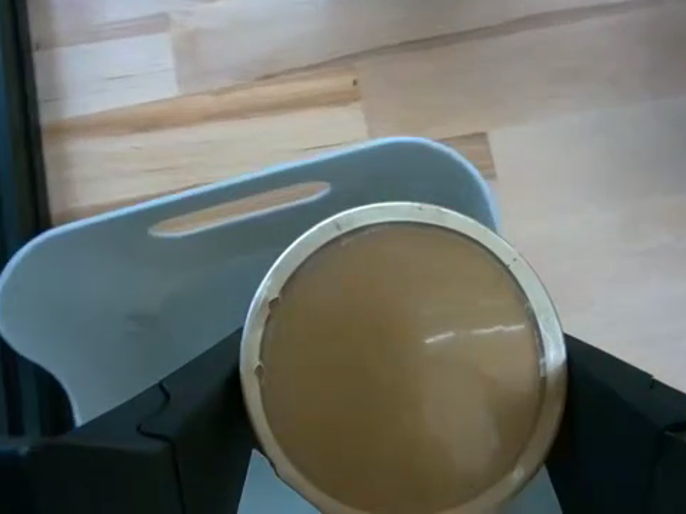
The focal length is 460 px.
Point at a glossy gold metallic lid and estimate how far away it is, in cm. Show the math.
Position in the image: (403, 359)
Edge pixels: (242, 358), (565, 358)
Size in the image = 565 - 242 = 323 px
Real size ≈ 5.7 cm
Distance from the camera = focal length × real size / size in the image = 460 × 5.7 / 323 = 8.1 cm
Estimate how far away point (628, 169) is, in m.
0.205
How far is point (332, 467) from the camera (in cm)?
8.1
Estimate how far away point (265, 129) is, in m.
0.213
